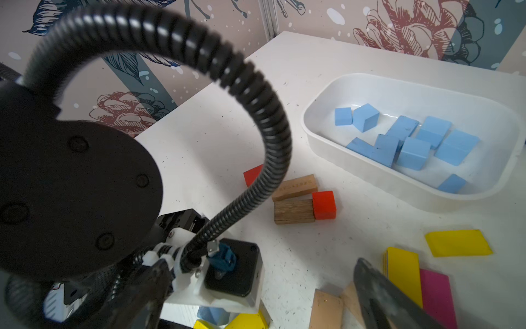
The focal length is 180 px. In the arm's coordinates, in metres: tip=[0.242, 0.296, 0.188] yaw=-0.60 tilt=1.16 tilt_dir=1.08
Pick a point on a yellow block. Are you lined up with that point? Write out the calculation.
Yellow block: at (400, 261)
Spot straight below the gripper: (296, 300)
Gap right in the picture: about 0.120 m
Gap up in the picture: about 0.030 m
Picture right, in the arm's axes = (cos(yaw), sin(yaw)) = (cos(-0.60), sin(-0.60)) = (0.825, -0.565)
Picture up, in the arm's axes = (-sin(yaw), cos(yaw)) = (0.565, 0.825)
Move = gap right * picture right + gap up * picture up = 0.120 * (0.825, -0.565) + 0.030 * (0.565, 0.825) = (0.116, -0.043) m
New position = tip + move = (0.242, 0.296) + (0.116, -0.043) = (0.358, 0.253) m
Length of the move = sqrt(0.116^2 + (-0.043)^2) = 0.124 m
Lined up (within 0.02 m)? 0.124 >= 0.02, so no
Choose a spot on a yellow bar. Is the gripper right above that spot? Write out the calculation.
Yellow bar: at (466, 242)
Spot straight below the gripper: (296, 300)
Gap right in the picture: about 0.197 m
Gap up in the picture: about 0.047 m
Picture right, in the arm's axes = (cos(yaw), sin(yaw)) = (cos(-0.60), sin(-0.60)) = (0.825, -0.565)
Picture up, in the arm's axes = (-sin(yaw), cos(yaw)) = (0.565, 0.825)
Move = gap right * picture right + gap up * picture up = 0.197 * (0.825, -0.565) + 0.047 * (0.565, 0.825) = (0.189, -0.073) m
New position = tip + move = (0.242, 0.296) + (0.189, -0.073) = (0.431, 0.223) m
Length of the move = sqrt(0.189^2 + (-0.073)^2) = 0.203 m
Lined up (within 0.02 m)? 0.203 >= 0.02, so no
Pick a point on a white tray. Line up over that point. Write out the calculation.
White tray: at (477, 115)
Spot straight below the gripper: (296, 300)
Gap right in the picture: about 0.270 m
Gap up in the picture: about 0.187 m
Picture right, in the arm's axes = (cos(yaw), sin(yaw)) = (cos(-0.60), sin(-0.60)) = (0.825, -0.565)
Picture up, in the arm's axes = (-sin(yaw), cos(yaw)) = (0.565, 0.825)
Move = gap right * picture right + gap up * picture up = 0.270 * (0.825, -0.565) + 0.187 * (0.565, 0.825) = (0.328, 0.002) m
New position = tip + move = (0.242, 0.296) + (0.328, 0.002) = (0.570, 0.298) m
Length of the move = sqrt(0.328^2 + 0.002^2) = 0.328 m
Lined up already (within 0.02 m)? 0.328 >= 0.02, so no
